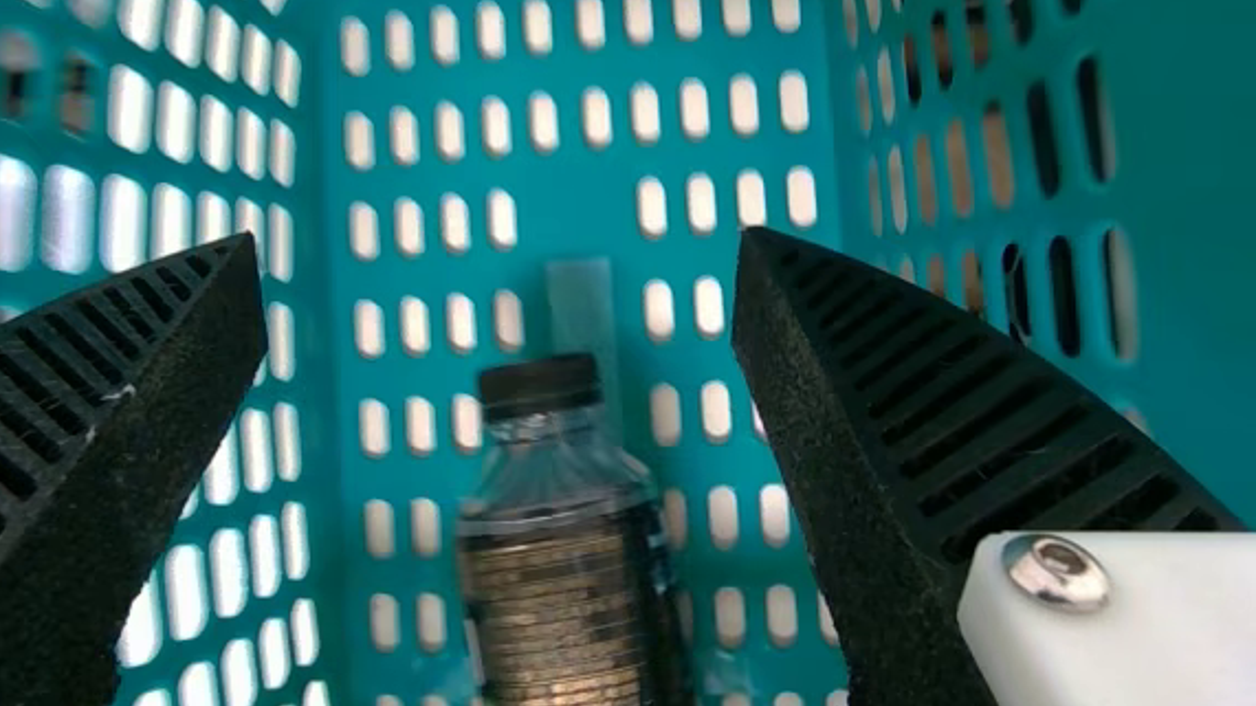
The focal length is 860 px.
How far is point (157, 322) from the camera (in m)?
0.107
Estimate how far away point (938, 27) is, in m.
0.233
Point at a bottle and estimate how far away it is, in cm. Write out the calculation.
Position in the image: (564, 625)
Opposite edges: (467, 606), (668, 567)
Size in pixels = sqrt((668 - 467)^2 + (606 - 567)^2) = 205 px
Real size: about 6.0 cm
Distance = focal length * real size / size in pixels = 860 * 6.0 / 205 = 25.2 cm
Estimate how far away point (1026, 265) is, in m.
0.201
